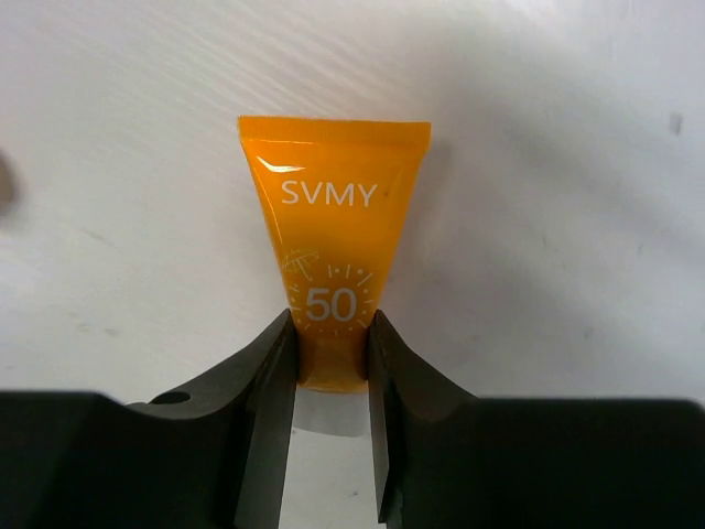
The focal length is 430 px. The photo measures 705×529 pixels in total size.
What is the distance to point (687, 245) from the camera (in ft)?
0.45

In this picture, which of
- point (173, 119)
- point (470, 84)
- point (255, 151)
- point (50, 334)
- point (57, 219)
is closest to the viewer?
point (255, 151)

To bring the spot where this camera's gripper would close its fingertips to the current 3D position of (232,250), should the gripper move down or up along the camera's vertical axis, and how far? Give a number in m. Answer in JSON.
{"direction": "up", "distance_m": 0.025}

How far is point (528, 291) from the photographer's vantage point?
0.15 m

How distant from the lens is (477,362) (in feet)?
0.57

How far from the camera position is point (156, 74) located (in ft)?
0.47

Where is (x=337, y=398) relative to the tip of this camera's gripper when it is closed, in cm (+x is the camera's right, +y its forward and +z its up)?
(0.1, 0.1, -2.8)

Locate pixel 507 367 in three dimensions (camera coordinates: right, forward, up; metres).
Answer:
(0.062, 0.173, -0.039)

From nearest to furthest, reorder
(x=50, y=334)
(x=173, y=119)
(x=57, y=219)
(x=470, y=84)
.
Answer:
(x=470, y=84) < (x=173, y=119) < (x=57, y=219) < (x=50, y=334)

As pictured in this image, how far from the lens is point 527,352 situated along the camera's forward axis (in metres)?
0.17

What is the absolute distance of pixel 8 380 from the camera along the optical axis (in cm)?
24.6

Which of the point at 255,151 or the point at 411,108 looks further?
the point at 411,108

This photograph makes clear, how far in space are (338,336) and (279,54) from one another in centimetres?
8.9

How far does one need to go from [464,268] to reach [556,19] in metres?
0.08

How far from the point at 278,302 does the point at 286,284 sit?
0.06m

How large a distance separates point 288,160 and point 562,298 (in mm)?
111

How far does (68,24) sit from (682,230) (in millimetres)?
210

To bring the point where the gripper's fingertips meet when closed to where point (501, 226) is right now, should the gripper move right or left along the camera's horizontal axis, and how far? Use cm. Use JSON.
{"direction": "right", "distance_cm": 5.7}

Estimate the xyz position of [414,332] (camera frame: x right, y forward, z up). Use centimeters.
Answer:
(2.5, 17.3, -2.4)

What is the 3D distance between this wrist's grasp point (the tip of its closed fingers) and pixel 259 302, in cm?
4.6

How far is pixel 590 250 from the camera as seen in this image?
14.3 centimetres

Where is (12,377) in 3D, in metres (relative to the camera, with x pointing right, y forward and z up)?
(-0.194, 0.244, -0.061)

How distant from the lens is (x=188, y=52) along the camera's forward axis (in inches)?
5.45

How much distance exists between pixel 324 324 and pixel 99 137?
0.11m

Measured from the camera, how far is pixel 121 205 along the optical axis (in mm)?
172

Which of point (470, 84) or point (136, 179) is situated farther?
point (136, 179)

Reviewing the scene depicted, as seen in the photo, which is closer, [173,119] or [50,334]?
[173,119]
